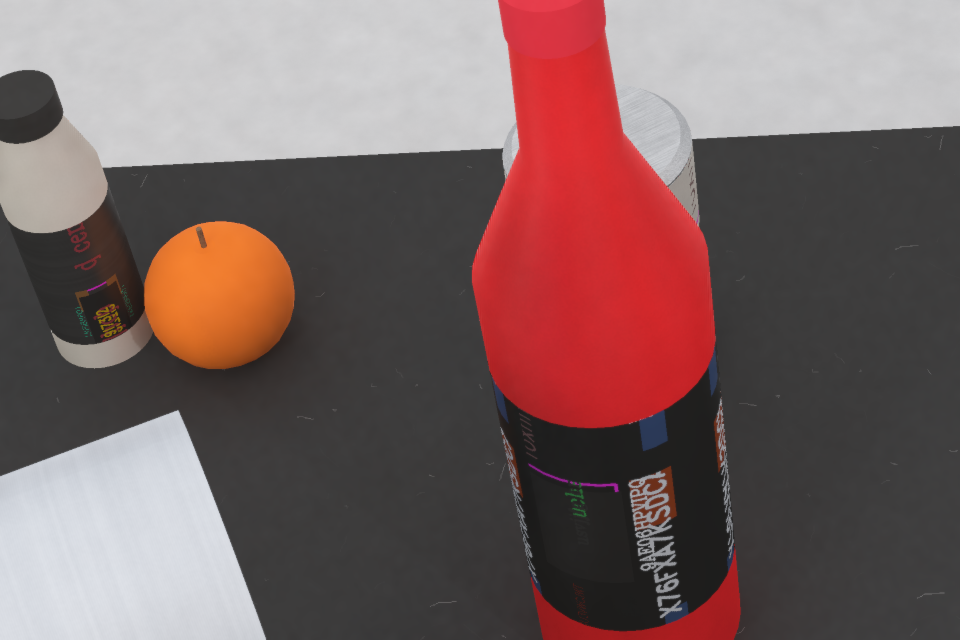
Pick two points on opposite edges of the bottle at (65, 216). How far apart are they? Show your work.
Actual span ≈ 4.3 cm
Endpoints: (13, 236), (113, 200)
Span in pixels = √((113 - 13)² + (236 - 200)²) = 106 px
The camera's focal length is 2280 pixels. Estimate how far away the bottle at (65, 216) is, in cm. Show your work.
Distance = focal length · actual span / span in pixels = 2280 · 4.3 / 106 = 92.5 cm
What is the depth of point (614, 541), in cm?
76.9
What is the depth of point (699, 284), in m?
0.71
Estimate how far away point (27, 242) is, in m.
0.94
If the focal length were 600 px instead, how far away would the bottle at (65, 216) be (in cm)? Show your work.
Distance = focal length · actual span / span in pixels = 600 · 4.3 / 106 = 24.3 cm
